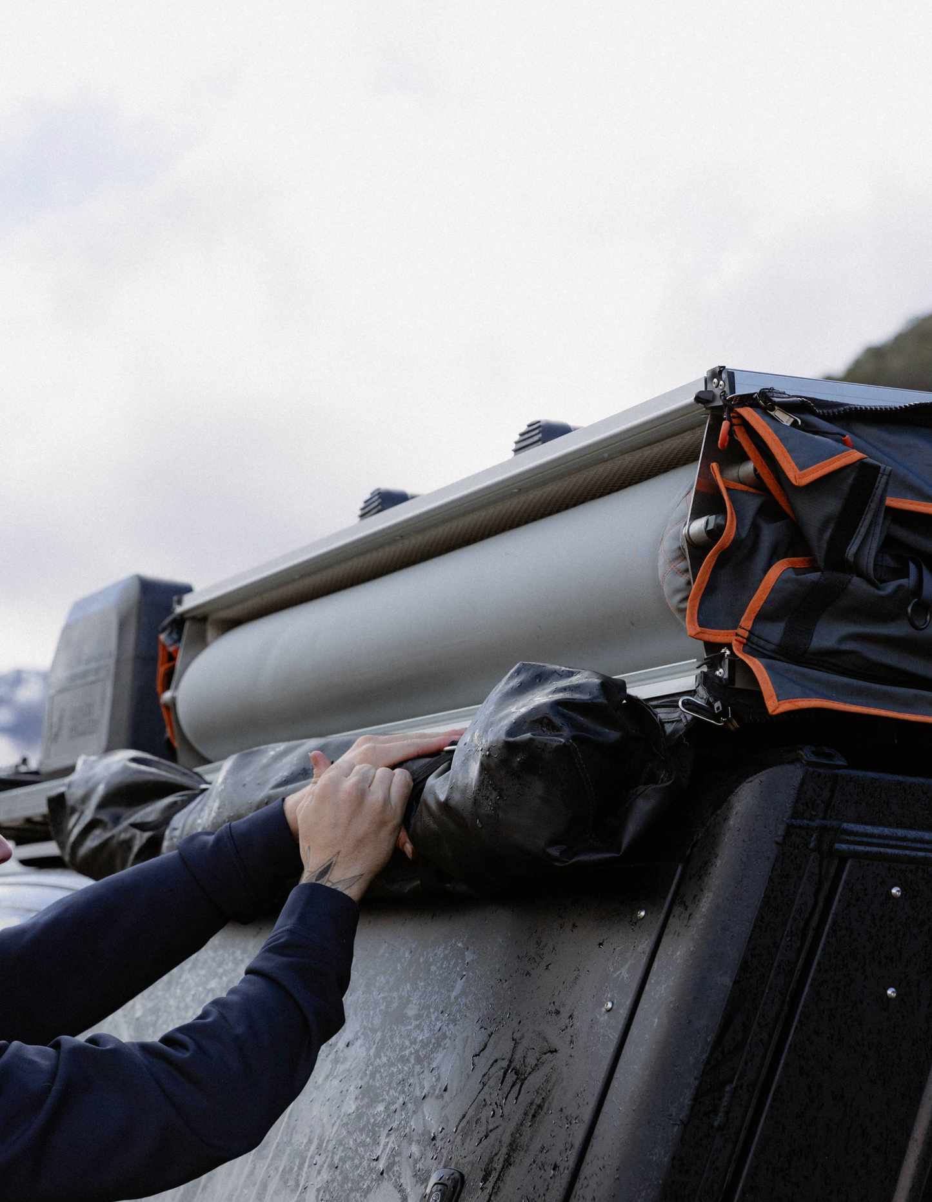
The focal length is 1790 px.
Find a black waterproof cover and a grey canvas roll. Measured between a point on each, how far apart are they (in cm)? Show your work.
Black waterproof cover: pixel (462, 798), depth ≈ 184.7 cm
Grey canvas roll: pixel (447, 630), depth ≈ 251.9 cm
Offset in the image plane ≈ 16.4 cm
Depth offset = 251.9 - 184.7 = 67.2 cm
Total distance = √(offset in the image plane² + depth offset²) = √(16.4² + 67.2²) = 69.2 cm
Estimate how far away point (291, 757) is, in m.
2.31
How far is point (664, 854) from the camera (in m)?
1.83
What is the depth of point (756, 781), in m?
1.79
